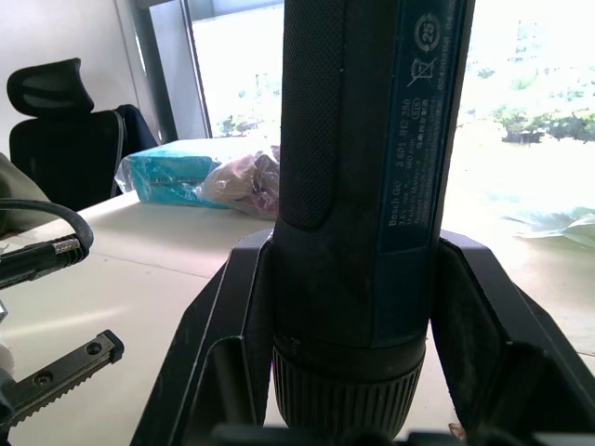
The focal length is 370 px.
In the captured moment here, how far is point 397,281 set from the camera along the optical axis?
73 millimetres

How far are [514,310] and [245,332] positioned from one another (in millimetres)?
46

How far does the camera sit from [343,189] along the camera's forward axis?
6.8cm

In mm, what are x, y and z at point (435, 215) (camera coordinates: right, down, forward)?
(27, -1, 72)

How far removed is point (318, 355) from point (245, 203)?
43.3cm

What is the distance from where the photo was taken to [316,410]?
8.5 cm

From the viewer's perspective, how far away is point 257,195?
0.489 metres

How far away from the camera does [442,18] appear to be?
6.0cm

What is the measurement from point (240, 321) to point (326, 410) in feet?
0.125

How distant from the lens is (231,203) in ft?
1.695

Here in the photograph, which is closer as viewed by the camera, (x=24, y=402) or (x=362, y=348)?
(x=362, y=348)

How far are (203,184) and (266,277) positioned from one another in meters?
0.491

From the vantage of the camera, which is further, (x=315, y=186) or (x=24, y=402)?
(x=24, y=402)

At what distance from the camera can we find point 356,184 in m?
0.067

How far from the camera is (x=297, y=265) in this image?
0.253 feet

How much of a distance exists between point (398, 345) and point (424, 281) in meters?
0.015

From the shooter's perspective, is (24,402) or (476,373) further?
(24,402)

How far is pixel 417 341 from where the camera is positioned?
0.263 feet

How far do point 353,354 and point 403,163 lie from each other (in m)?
0.041

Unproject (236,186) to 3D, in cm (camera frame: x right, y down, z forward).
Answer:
(-8.2, -4.7, 49.6)

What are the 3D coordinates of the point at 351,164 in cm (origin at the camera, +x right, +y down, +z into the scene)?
(1.0, -1.0, 6.6)
